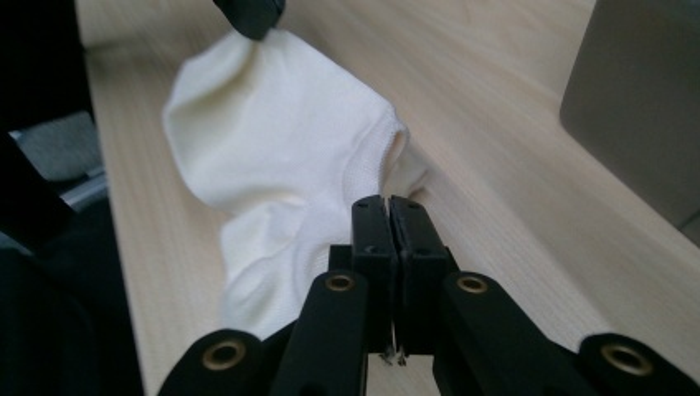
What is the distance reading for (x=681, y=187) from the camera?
0.409 ft

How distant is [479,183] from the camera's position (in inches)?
6.35

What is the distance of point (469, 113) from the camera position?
0.183m

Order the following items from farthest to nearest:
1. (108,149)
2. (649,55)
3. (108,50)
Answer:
(108,50)
(108,149)
(649,55)

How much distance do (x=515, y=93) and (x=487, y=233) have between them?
3.24 inches

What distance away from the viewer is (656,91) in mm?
115

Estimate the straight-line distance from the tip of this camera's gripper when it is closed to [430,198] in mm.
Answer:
58

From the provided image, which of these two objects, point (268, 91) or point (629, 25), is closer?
point (629, 25)

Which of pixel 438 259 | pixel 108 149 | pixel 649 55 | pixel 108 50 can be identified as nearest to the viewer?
pixel 438 259

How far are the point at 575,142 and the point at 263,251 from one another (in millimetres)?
146

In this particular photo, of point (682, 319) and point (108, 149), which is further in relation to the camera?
point (108, 149)

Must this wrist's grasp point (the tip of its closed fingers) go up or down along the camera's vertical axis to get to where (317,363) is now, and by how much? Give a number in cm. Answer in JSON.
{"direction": "down", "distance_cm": 1.6}

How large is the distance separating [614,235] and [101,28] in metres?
0.409

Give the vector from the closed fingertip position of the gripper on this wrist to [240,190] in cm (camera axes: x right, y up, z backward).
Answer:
(-5.0, 0.9, -2.2)

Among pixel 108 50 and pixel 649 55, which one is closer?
pixel 649 55

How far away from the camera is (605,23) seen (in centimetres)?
12.0

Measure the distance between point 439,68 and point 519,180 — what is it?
0.276 ft

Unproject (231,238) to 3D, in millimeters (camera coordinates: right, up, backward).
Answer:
(-43, -15, -131)

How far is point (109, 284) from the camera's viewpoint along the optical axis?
0.240 meters

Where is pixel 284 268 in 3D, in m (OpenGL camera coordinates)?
(-0.017, -0.019, -0.097)

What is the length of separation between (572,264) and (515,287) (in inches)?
0.92

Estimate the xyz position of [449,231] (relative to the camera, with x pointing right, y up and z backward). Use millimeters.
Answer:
(43, -14, -153)

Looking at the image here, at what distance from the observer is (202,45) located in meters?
0.267

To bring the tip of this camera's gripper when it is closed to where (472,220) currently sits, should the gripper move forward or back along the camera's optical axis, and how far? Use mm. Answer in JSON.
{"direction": "forward", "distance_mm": 41}

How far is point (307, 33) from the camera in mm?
248

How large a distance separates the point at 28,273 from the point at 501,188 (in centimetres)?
30.4

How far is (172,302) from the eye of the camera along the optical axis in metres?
0.160
